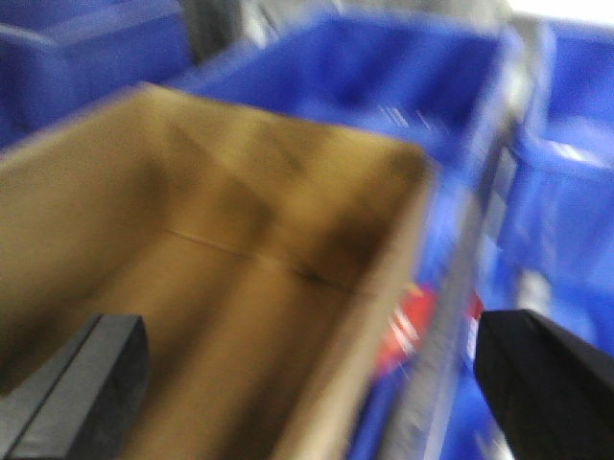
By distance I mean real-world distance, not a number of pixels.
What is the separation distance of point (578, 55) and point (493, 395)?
32.78 inches

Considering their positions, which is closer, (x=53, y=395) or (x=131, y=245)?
(x=53, y=395)

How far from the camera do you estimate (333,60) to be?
87.7 cm

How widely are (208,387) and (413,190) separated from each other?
25.5cm

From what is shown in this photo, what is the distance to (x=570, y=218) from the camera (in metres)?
0.47

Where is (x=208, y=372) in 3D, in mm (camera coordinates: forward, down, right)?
(439, 146, -90)

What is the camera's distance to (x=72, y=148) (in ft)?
1.37

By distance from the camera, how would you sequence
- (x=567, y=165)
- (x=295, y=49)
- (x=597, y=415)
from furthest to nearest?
(x=295, y=49) → (x=567, y=165) → (x=597, y=415)

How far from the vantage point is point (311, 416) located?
222 mm

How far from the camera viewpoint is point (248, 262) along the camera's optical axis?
0.54 meters

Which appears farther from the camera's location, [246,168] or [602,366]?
[246,168]

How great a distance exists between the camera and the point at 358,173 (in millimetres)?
451

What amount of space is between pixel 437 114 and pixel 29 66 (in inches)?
25.75

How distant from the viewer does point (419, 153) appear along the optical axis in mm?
414

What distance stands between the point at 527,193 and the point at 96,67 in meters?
0.60

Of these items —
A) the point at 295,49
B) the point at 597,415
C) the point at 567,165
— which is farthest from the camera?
the point at 295,49

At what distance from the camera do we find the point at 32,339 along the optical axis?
1.424ft

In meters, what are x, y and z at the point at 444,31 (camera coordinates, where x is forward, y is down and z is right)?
(0.804, -0.308, 0.232)

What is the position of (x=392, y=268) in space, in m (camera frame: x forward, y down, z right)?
(0.312, 0.036, 0.057)

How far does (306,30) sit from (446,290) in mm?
516

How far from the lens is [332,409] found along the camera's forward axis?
232mm

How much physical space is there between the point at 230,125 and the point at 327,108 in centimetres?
44.0

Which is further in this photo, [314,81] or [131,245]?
[314,81]
